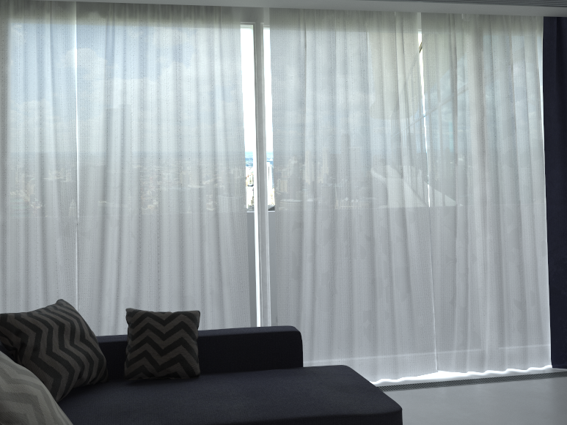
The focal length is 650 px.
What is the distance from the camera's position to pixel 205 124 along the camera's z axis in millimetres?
4334

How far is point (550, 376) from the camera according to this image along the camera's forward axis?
4.68m

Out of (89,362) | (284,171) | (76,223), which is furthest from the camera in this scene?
(284,171)

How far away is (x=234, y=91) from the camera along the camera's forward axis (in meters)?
4.34

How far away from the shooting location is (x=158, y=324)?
354 cm

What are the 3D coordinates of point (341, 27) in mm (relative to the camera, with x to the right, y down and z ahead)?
(408, -1299, 4478)

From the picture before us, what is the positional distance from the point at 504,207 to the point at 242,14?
2.35 meters

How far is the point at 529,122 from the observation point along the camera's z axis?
4853mm

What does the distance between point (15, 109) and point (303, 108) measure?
74.3 inches

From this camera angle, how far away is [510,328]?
482 cm

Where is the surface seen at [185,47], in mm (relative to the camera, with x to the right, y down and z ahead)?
(-668, -1124, 4302)

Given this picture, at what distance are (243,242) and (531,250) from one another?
2.10 meters

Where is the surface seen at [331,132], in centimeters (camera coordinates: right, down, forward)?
(33, -55, 442)

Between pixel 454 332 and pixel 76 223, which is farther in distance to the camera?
pixel 454 332

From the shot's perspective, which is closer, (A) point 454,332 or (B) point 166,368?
(B) point 166,368

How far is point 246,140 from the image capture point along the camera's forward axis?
4484 mm

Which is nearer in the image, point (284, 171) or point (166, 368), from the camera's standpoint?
point (166, 368)

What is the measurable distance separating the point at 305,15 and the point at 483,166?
5.43 feet

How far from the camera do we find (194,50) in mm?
4278

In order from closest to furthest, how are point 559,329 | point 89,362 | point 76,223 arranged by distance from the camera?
1. point 89,362
2. point 76,223
3. point 559,329

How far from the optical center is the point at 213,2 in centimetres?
412

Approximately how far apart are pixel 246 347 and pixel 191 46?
2.01 meters

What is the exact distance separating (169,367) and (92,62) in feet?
6.64
